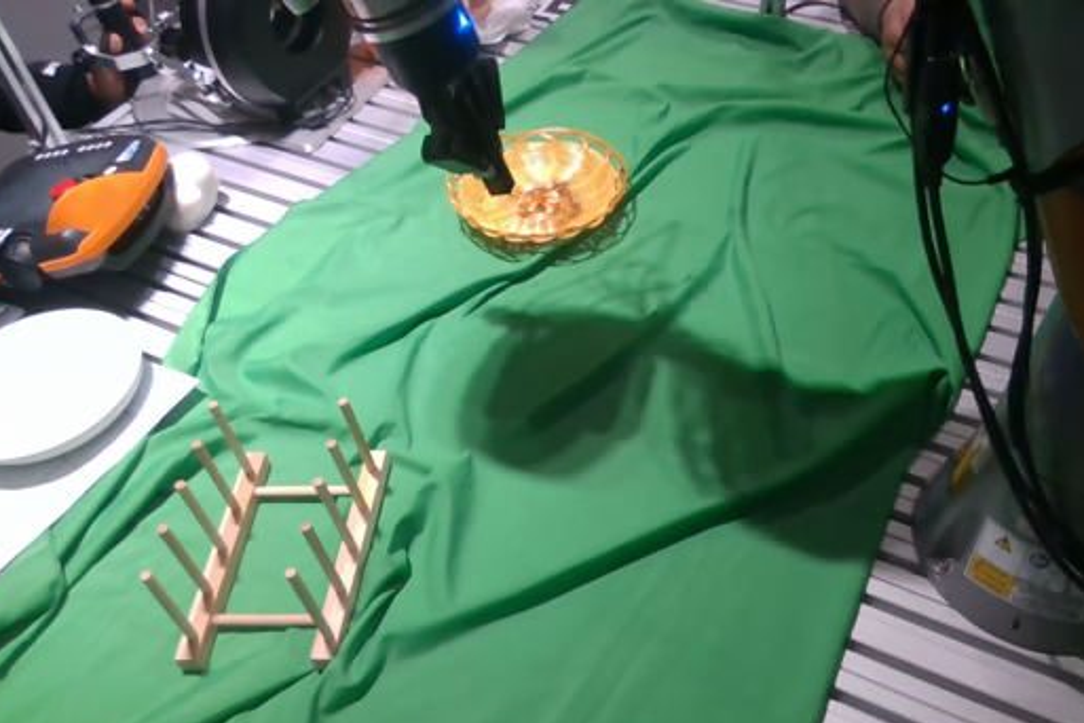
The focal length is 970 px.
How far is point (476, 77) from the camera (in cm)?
77.4
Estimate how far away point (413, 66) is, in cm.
72.0
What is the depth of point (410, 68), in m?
0.722
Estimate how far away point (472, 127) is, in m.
0.778
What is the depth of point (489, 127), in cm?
80.8
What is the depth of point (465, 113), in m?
0.767
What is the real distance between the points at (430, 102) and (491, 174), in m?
0.091
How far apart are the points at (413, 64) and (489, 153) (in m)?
0.106
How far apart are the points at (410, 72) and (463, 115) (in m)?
0.058
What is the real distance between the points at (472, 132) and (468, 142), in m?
0.010
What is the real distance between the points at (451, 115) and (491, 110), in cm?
5.6
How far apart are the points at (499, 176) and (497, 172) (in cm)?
0.5
